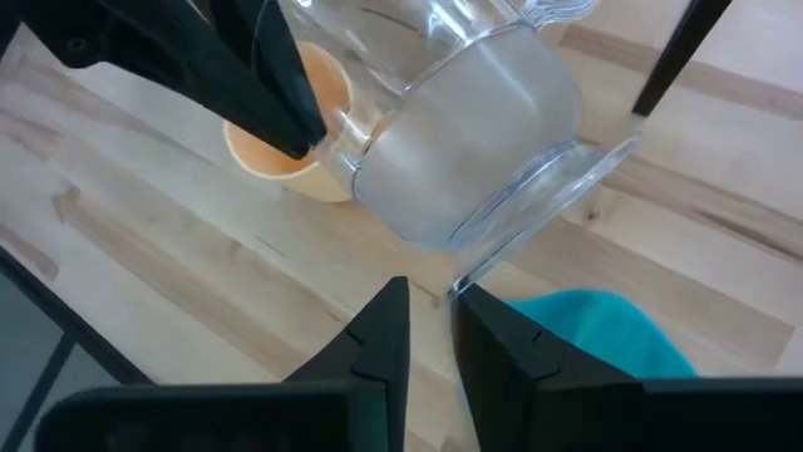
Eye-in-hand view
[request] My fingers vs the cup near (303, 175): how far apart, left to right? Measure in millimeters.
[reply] left: 66 mm
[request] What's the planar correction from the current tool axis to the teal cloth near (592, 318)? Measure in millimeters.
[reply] right: 107 mm / down: 85 mm
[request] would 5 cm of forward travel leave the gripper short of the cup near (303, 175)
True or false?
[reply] true
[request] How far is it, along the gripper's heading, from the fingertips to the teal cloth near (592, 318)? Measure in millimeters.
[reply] about 117 mm
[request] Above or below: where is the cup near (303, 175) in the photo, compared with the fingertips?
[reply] above
